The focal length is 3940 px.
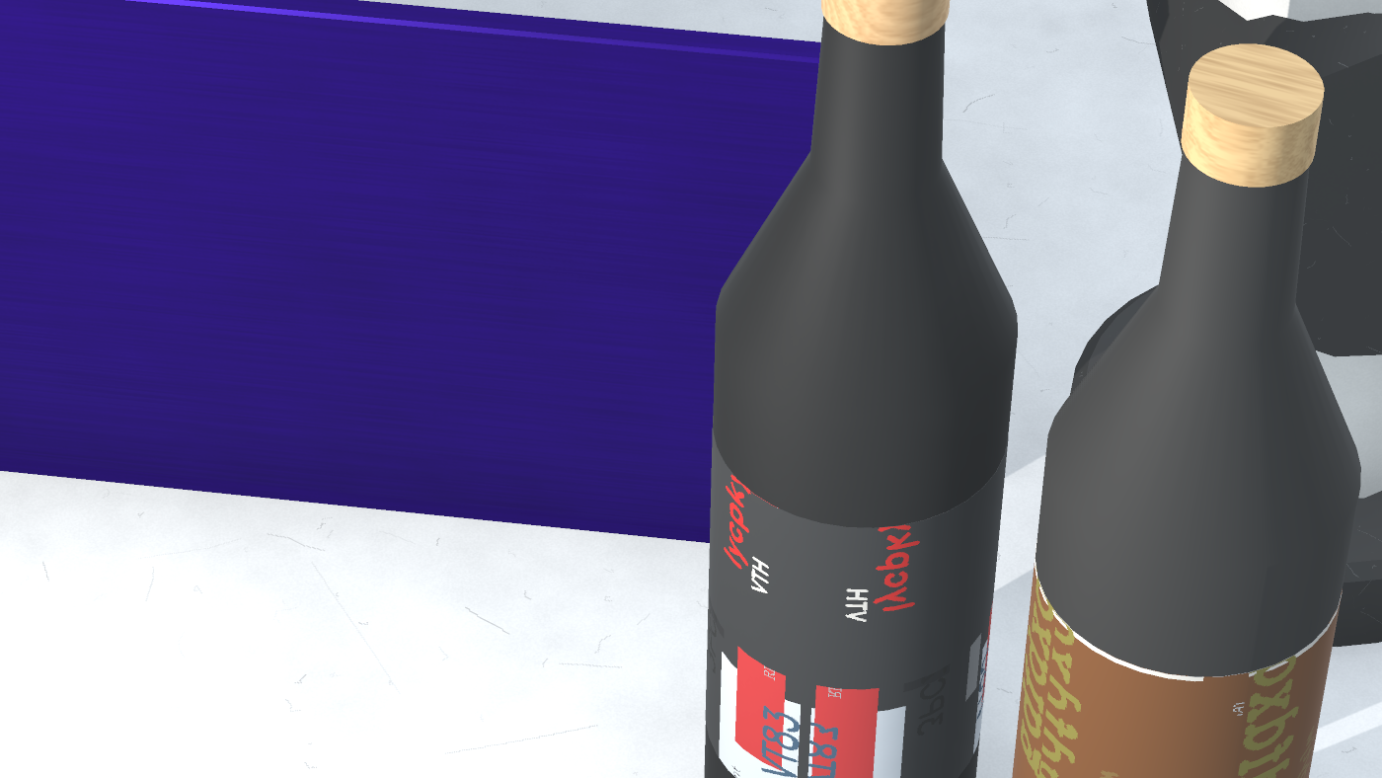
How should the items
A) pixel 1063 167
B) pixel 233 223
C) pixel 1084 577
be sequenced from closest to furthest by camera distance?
1. pixel 1084 577
2. pixel 233 223
3. pixel 1063 167

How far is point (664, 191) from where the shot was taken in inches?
42.39

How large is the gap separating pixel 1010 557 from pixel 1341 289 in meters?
0.158

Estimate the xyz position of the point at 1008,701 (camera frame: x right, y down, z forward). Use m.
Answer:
(0.092, 0.091, 1.147)

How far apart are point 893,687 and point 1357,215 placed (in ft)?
0.595

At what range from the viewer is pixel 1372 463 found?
3.781 feet

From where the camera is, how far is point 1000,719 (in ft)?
3.746

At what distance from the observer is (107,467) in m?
1.201

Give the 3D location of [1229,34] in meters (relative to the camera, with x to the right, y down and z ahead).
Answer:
(0.146, -0.096, 1.068)

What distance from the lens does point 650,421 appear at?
1151 mm

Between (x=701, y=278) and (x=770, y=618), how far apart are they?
0.408ft

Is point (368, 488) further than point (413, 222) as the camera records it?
Yes

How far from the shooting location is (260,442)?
1.182 m

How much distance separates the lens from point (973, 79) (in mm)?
1362

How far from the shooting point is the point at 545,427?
1160 mm

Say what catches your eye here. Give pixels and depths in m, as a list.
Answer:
- laptop [381,251]: 1.110 m

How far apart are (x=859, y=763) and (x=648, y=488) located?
0.518ft

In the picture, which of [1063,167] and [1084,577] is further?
[1063,167]
